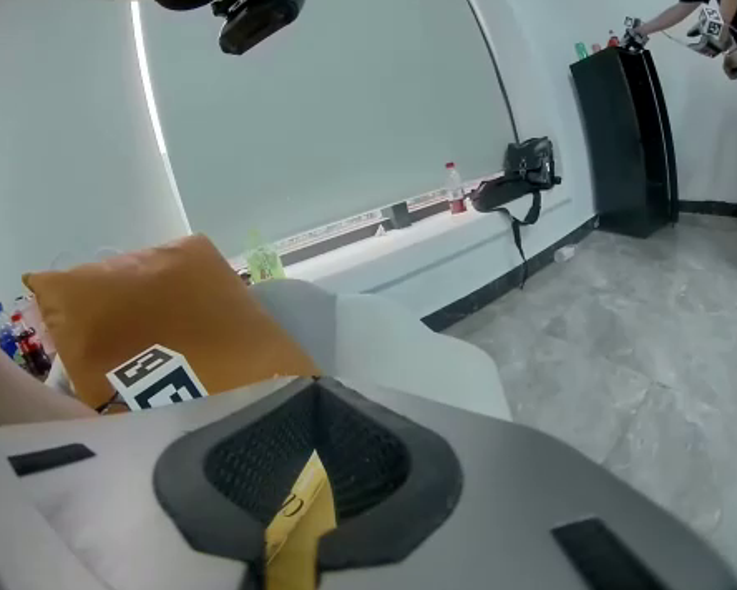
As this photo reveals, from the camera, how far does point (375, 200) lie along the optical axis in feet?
3.16

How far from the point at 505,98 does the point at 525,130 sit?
0.21 metres

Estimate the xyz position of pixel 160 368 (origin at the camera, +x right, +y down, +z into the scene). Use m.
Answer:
(-0.192, 0.078, 0.189)

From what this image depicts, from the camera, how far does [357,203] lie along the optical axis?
936 millimetres

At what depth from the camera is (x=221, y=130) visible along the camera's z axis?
64.8cm

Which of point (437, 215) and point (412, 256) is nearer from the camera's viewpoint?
point (412, 256)

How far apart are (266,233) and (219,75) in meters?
0.61

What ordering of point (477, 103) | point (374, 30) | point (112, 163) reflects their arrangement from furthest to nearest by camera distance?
point (477, 103) > point (374, 30) > point (112, 163)

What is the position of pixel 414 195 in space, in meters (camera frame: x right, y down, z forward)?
(0.204, -0.416, 1.030)

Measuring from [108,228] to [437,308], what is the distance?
1296 mm

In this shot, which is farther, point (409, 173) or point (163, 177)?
point (409, 173)

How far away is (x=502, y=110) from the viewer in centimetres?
112.2

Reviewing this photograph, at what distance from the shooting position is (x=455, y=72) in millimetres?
947

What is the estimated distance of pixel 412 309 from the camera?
92.2 centimetres

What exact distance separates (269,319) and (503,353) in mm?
761

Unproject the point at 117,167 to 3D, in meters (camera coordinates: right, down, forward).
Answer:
(-0.902, -0.443, 0.557)

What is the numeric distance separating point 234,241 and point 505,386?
983 mm

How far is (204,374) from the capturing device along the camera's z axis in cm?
32.6

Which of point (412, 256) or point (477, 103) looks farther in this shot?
point (477, 103)

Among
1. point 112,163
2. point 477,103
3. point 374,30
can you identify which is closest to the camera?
point 112,163

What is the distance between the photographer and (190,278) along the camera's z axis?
0.38 meters

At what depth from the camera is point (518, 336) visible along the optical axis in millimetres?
880

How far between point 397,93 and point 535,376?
3.727 feet
